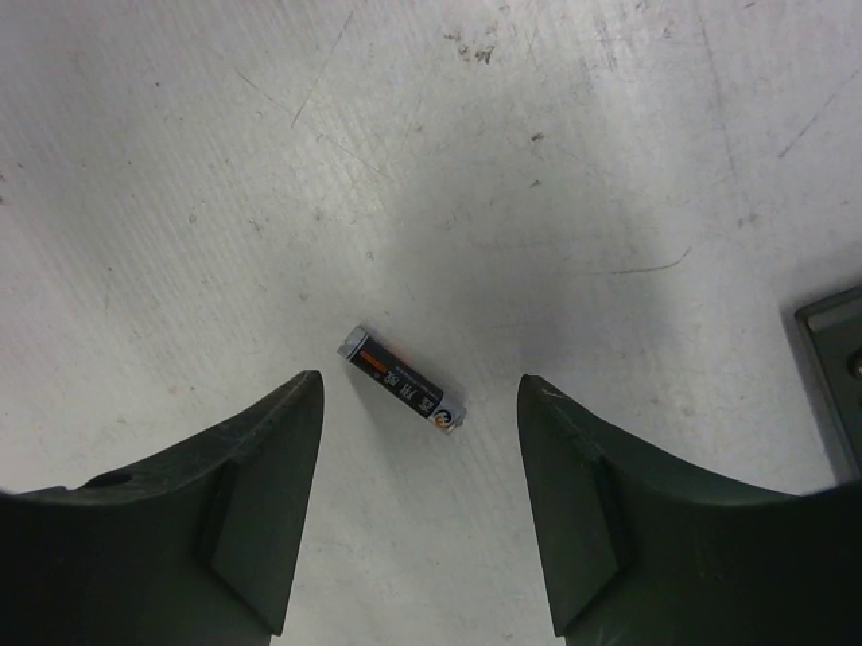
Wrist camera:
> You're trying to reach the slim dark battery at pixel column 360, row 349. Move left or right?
left
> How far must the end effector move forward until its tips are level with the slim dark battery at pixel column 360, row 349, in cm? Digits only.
1.1
